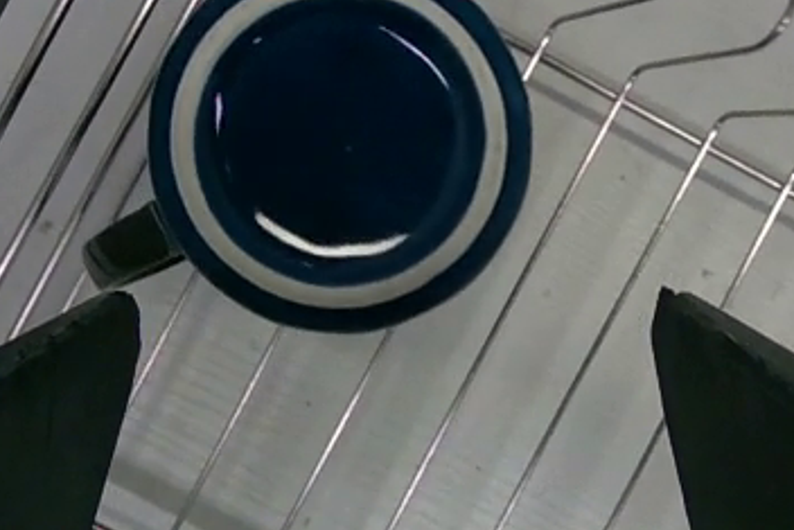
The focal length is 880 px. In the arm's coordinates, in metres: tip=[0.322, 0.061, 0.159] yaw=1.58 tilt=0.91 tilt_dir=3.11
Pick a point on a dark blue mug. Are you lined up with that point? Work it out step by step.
Dark blue mug: pixel (339, 134)
Spot straight below the gripper: (385, 335)
Error right in the picture: about -0.011 m
Error up in the picture: about 0.043 m
Picture right, in the arm's axes = (cos(yaw), sin(yaw)) = (cos(1.58), sin(1.58)) = (-0.009, 1.000)
Picture up, in the arm's axes = (-sin(yaw), cos(yaw)) = (-1.000, -0.009)
Move = error right * picture right + error up * picture up = -0.011 * (-0.009, 1.000) + 0.043 * (-1.000, -0.009) = (-0.043, -0.011) m
Goal = tip + move = (0.322, 0.061) + (-0.043, -0.011) = (0.279, 0.050) m
Distance to move = sqrt((-0.043)^2 + (-0.011)^2) = 0.044 m
Lined up (within 0.02 m)? 0.044 >= 0.02, so no
